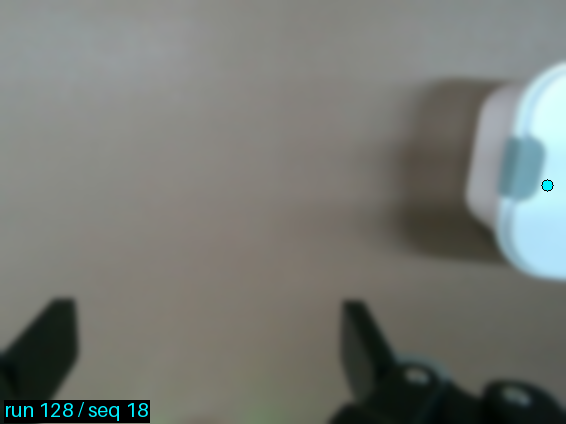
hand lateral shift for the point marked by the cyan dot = 32 cm right
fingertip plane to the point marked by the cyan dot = 29 cm
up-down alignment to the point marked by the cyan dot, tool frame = 1 cm up
